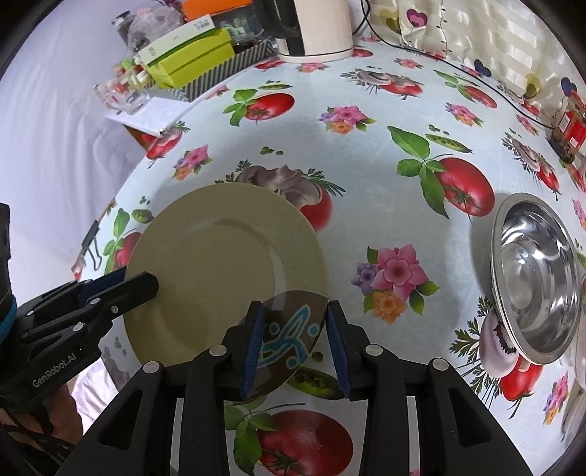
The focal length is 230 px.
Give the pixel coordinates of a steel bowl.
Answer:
(538, 278)

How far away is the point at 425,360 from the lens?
0.117m

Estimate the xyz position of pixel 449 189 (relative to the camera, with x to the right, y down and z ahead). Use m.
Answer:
(0.138, -0.053, 0.157)

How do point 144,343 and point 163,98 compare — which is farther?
point 163,98

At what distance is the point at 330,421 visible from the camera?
11.4 cm

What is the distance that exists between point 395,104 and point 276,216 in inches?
8.55

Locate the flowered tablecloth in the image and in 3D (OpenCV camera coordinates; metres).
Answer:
(366, 182), at (0.061, -0.055, 0.175)

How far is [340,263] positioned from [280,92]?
0.257 metres

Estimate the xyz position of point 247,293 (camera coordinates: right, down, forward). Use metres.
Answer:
(-0.027, 0.027, 0.132)

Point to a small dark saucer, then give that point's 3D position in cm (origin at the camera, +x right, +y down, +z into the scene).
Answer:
[289,336], at (-0.2, 4.6, 11.3)

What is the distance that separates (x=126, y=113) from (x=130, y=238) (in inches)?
20.94

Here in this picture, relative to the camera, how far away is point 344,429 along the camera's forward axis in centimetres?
11.0

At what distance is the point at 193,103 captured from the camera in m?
0.316

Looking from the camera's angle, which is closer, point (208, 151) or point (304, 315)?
point (304, 315)

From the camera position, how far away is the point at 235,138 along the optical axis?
232 millimetres

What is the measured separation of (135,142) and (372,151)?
1061 millimetres

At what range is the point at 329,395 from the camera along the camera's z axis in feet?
0.401

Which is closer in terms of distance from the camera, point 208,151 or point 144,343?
point 144,343

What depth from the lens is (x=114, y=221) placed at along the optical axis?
0.236 m

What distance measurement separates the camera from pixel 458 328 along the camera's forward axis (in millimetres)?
118
